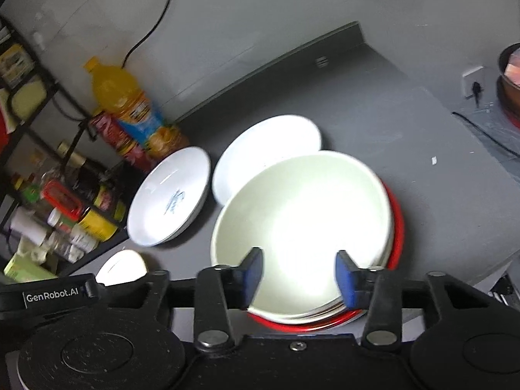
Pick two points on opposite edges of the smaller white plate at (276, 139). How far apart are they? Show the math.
Physical span ≈ 16.6 cm
Edge pixels: (213, 180), (312, 122)
Span in the image = √((312 - 213)² + (180 - 122)²) = 115 px
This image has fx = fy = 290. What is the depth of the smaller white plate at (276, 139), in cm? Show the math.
Distance from the camera = focal length · physical span / span in the image = 290 · 16.6 / 115 = 41.9 cm
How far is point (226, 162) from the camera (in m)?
0.425
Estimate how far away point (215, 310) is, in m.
0.066
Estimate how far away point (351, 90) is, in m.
0.444
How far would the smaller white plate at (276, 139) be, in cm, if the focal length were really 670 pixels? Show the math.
Distance from the camera = focal length · physical span / span in the image = 670 · 16.6 / 115 = 96.7 cm
